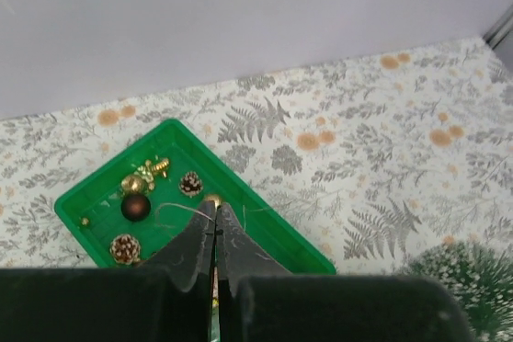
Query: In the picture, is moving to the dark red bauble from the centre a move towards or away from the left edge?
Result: Towards.
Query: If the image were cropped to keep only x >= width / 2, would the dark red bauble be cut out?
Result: Yes.
